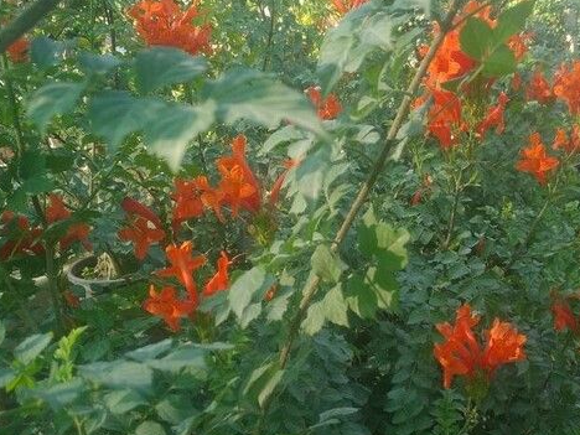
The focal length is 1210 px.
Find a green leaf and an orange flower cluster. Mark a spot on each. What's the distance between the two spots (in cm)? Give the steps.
Green leaf: at (149, 123), depth ≈ 74.4 cm
Orange flower cluster: at (452, 72), depth ≈ 131.1 cm
Difference in the image plane ≈ 25.0 cm
Depth difference = 131.1 - 74.4 = 56.7 cm
Total distance = sqrt(difference in the image plane^2 + depth difference^2) = sqrt(25.0^2 + 56.7^2) = 62.0 cm
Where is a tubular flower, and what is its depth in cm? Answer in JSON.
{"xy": [471, 350], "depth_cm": 143.2}
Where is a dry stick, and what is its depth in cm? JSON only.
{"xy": [343, 229], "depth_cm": 100.1}
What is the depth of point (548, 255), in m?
1.68
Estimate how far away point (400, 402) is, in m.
1.45
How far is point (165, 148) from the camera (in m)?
0.72
